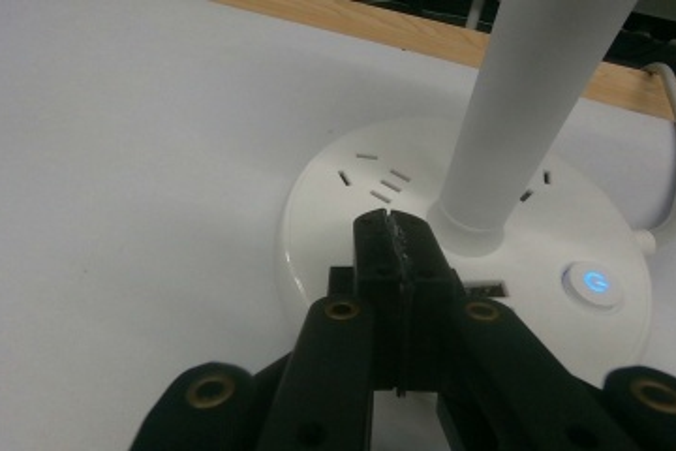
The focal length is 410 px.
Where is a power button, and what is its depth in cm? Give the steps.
Location: (592, 286)
Opposite edges: (566, 271), (623, 300)
Span in pixels = sqrt((623 - 566)**2 + (300 - 271)**2) = 64 px
True span ~ 1.7 cm
Depth = focal length * true span / span in pixels = 410 * 1.7 / 64 = 10.9 cm
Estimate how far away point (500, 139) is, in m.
0.090
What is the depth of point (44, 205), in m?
0.158
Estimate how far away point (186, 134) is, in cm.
19.0
